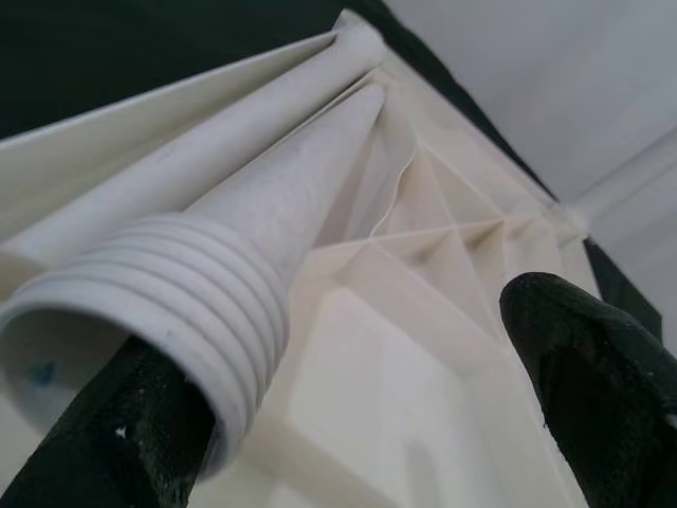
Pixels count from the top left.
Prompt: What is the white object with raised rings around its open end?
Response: It is a hollow tube with a screw thread, which looks like a leg.

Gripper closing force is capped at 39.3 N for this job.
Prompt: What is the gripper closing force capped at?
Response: 39.3 N

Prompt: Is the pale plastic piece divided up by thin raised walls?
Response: Yes, it is.

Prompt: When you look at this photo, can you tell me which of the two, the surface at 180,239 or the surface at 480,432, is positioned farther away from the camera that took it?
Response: The surface at 480,432

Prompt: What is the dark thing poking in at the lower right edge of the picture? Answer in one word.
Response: Finger

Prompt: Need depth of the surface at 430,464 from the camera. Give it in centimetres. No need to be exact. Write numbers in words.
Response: Sixteen centimetres

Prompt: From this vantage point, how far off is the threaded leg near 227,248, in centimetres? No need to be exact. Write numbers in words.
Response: Seven centimetres

